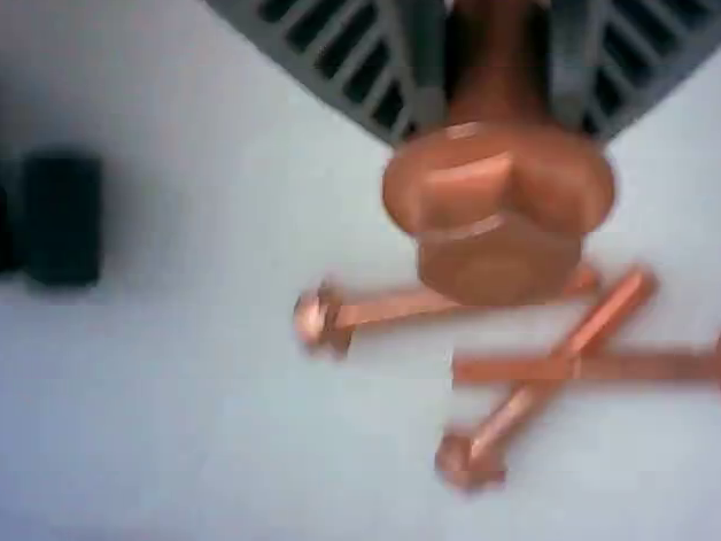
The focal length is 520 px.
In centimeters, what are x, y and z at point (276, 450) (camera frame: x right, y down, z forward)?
(-3.9, 8.3, 24.3)

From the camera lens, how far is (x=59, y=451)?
22.6 cm

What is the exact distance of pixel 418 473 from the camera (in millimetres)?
252

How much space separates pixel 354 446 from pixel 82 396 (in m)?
0.12

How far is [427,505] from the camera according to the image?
25.0 cm

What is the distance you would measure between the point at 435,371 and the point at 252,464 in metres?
0.10

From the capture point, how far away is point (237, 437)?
0.24 m

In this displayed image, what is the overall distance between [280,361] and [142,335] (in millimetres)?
65

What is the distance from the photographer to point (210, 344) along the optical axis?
0.810 feet

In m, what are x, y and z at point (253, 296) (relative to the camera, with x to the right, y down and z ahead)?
(-0.053, 0.013, 0.255)

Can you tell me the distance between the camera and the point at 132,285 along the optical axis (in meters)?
0.24

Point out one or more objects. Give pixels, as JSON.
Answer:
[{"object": "bolt", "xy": [501, 211]}]

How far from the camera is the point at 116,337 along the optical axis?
240mm

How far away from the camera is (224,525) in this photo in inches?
9.13

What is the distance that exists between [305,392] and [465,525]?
3.85 inches
